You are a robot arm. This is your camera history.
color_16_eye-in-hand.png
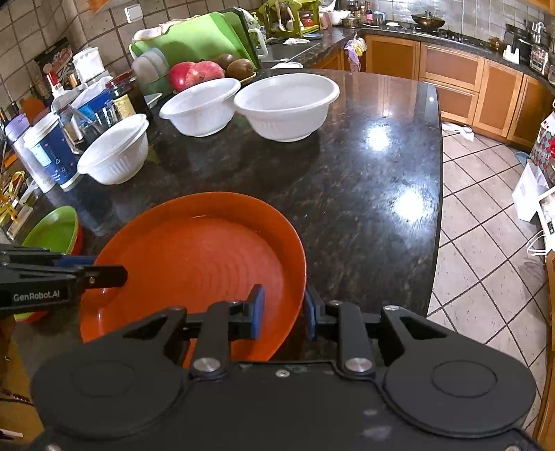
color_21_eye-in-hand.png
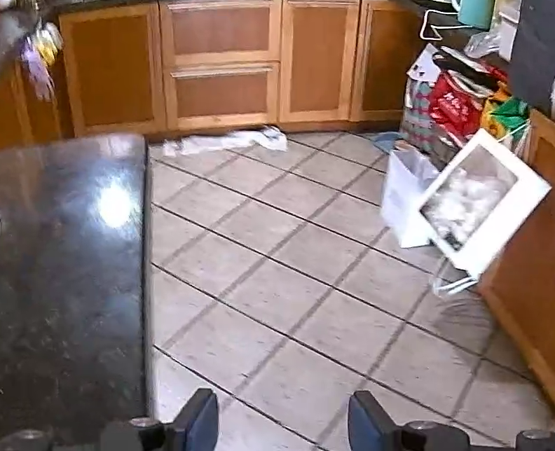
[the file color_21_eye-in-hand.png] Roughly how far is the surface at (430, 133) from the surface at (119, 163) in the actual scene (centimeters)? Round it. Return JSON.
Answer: {"answer_cm": 188}
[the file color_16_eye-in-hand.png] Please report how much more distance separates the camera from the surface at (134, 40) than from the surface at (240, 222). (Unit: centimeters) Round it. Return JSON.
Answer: {"answer_cm": 37}
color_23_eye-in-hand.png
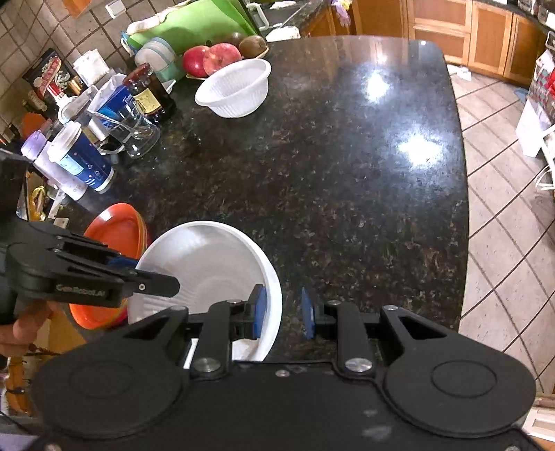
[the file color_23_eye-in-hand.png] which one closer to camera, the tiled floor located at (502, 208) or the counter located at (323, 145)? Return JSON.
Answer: {"answer": "counter"}
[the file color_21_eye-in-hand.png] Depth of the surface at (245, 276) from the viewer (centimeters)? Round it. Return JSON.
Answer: {"answer_cm": 197}
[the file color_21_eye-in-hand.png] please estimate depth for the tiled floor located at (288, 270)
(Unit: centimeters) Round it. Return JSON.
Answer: {"answer_cm": 201}
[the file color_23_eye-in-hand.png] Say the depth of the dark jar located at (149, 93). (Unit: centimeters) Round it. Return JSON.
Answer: {"answer_cm": 41}
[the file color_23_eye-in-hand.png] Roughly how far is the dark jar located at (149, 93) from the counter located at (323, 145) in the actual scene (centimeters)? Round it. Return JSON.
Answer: {"answer_cm": 37}
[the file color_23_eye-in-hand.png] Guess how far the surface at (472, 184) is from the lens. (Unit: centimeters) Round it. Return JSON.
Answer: {"answer_cm": 125}
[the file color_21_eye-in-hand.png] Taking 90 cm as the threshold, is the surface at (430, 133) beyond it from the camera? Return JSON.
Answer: {"answer": true}
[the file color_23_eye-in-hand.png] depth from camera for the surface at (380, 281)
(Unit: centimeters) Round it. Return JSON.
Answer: {"answer_cm": 22}
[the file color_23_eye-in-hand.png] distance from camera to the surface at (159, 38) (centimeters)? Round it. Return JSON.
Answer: {"answer_cm": 48}
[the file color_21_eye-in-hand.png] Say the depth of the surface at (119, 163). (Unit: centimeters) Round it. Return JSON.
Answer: {"answer_cm": 62}
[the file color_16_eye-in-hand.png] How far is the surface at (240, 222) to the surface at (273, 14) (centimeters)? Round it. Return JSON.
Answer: {"answer_cm": 193}
